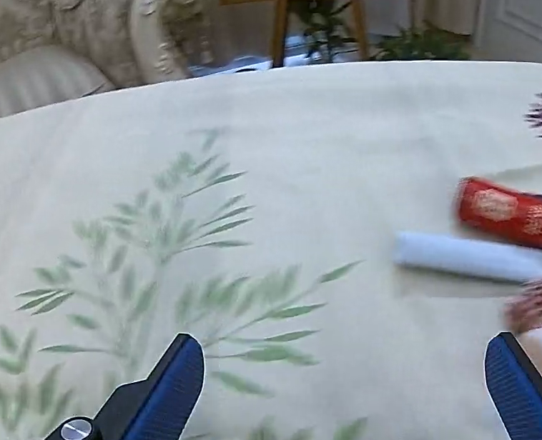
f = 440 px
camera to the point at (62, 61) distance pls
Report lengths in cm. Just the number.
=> 92.0
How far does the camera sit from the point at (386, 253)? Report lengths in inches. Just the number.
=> 8.0
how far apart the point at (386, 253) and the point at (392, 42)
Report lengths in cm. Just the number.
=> 129.1
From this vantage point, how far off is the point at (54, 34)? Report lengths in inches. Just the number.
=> 50.3
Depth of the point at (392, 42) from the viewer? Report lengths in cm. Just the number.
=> 130.5
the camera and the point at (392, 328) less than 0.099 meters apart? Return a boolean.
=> false
